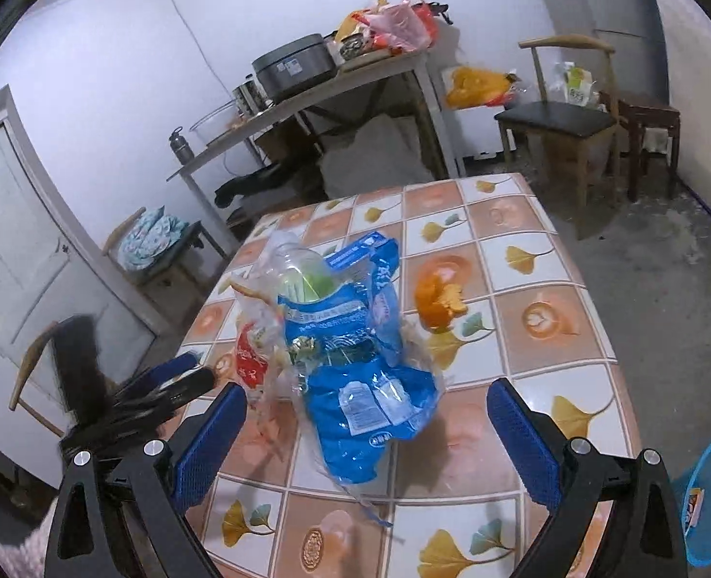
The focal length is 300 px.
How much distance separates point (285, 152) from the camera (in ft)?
5.621

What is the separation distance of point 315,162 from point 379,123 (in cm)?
37.9

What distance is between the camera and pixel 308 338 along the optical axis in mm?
204

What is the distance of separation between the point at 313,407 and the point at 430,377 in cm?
7.7

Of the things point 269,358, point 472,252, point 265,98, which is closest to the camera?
point 269,358

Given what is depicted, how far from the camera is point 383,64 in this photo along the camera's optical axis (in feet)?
2.258

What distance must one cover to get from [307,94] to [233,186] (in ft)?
2.266

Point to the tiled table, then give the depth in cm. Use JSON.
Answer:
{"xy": [553, 272], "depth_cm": 27.5}

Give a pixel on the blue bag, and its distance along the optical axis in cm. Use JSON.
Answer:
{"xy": [363, 370], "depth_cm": 18.8}

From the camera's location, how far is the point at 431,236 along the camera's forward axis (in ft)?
1.327

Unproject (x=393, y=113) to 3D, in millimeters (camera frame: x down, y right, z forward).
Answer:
(-943, 192, 1393)

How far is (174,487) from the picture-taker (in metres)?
0.054

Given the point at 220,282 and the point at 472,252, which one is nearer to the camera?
the point at 472,252

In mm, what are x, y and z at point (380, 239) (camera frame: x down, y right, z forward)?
(-64, 32, 386)

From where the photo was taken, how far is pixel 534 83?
1.336m

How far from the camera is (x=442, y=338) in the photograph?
281 mm

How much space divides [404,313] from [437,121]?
73.8cm

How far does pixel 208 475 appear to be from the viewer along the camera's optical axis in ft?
0.230

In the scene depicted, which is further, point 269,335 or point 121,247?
point 121,247
